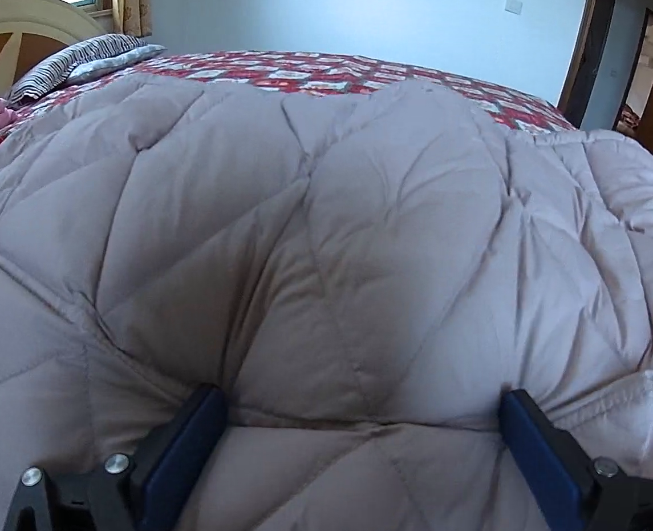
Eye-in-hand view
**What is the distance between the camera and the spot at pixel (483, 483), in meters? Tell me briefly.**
The spot at pixel (483, 483) lies at roughly 0.071 meters from the camera.

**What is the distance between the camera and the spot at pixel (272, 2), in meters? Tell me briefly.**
The spot at pixel (272, 2) lies at roughly 1.658 meters from the camera.

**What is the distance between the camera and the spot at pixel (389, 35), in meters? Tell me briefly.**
The spot at pixel (389, 35) lies at roughly 1.685 meters from the camera.

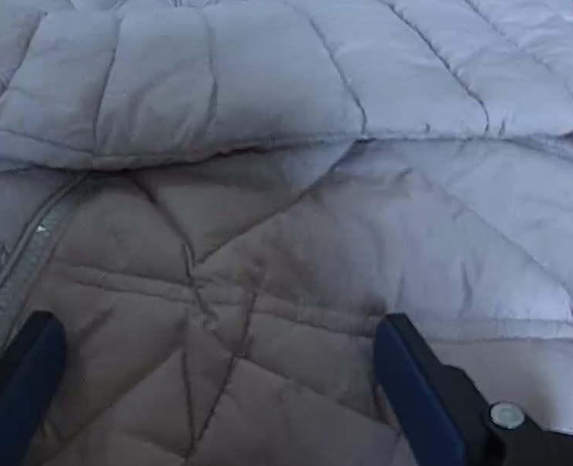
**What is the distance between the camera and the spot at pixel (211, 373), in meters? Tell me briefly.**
The spot at pixel (211, 373) lies at roughly 0.110 meters from the camera.

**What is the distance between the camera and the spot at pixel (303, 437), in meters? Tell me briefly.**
The spot at pixel (303, 437) lies at roughly 0.102 meters from the camera.

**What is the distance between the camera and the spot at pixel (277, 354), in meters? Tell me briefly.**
The spot at pixel (277, 354) lies at roughly 0.116 meters from the camera.

